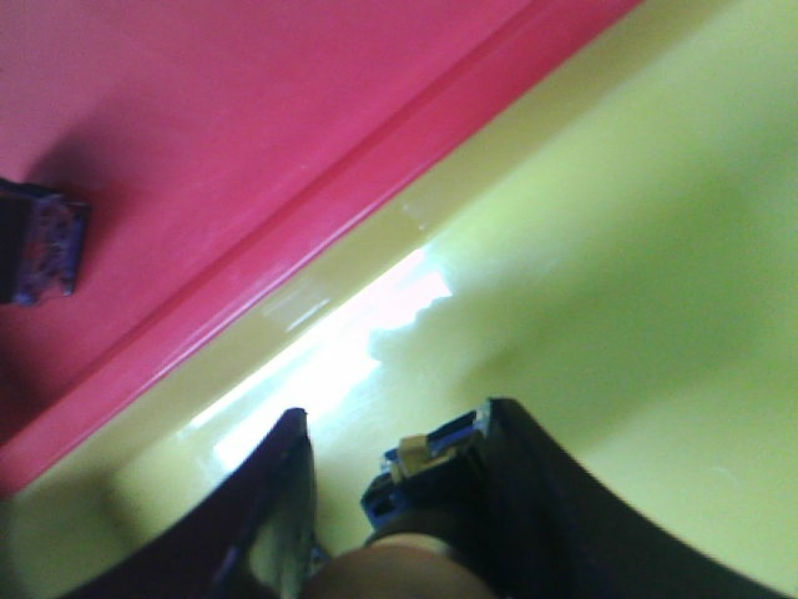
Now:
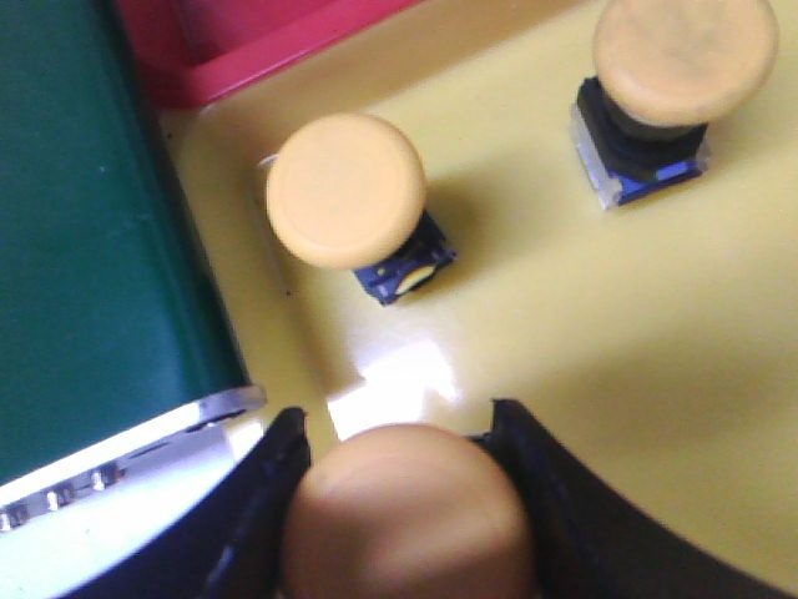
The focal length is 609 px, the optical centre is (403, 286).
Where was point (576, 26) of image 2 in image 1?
[380, 276]
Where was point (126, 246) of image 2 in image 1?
out of view
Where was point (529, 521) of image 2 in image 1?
on the gripper
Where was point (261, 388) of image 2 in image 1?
out of view
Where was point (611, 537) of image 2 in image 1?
on the gripper
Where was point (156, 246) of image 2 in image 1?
out of view
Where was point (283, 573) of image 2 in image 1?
on the gripper
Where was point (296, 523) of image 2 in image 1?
on the gripper
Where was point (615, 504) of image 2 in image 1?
on the gripper
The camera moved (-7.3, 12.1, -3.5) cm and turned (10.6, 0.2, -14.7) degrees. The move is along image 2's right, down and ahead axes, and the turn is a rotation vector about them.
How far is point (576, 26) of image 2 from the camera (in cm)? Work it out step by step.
Match in image 1: (380, 276)
Lens distortion: small
Corrected for the turn = (380, 276) rotated by (-10.6, -0.2, 14.7) degrees = (366, 382)
Disparity in y = 382 - 26 = 356 px
Pixels from centre = 382 - 286 = 96 px
Depth = (focal length * move down - pixels from centre * move ahead) / disparity = (609 * 12.1 - 96 * (-3.5)) / 356 = (7368.9 - (-336)) / 356 = 7704.9 / 356 = 21.6 cm
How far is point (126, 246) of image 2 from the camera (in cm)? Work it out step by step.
Match in image 1: out of view, so can't triangulate
Depth by eye ≈ 16.4 cm
